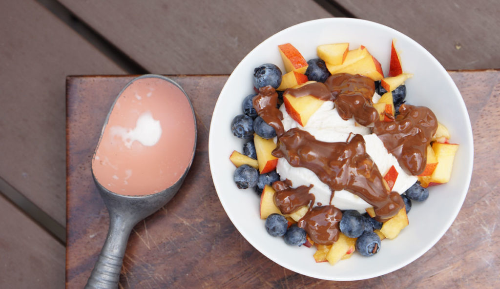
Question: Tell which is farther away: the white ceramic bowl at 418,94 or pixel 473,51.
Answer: pixel 473,51

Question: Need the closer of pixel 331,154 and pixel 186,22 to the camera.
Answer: pixel 331,154

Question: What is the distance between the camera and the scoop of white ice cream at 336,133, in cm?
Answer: 32.5 cm

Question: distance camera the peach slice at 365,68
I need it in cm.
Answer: 34.1 cm

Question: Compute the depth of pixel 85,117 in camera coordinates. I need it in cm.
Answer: 39.1 cm

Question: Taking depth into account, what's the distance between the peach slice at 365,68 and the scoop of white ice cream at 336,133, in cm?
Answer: 4.8 cm

